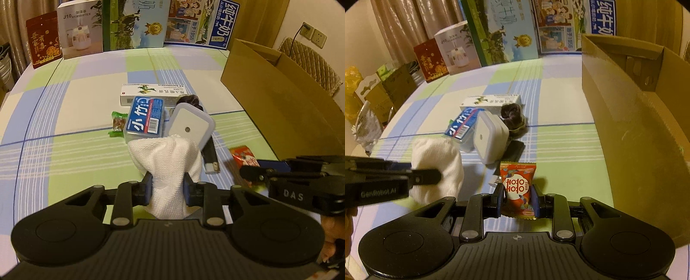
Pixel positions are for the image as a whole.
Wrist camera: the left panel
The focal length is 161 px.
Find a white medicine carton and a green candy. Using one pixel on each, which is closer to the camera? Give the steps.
White medicine carton: at (154, 94), depth: about 28.4 cm
Green candy: at (117, 124), depth: about 25.0 cm
Comparison: 25.0 < 28.4
Answer: green candy
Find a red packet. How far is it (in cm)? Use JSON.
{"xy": [243, 156], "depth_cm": 20.0}
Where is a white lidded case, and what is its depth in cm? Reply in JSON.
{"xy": [190, 126], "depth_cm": 22.8}
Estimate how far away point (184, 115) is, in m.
0.230
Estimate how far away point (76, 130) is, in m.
0.244
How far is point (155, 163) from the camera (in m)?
0.138
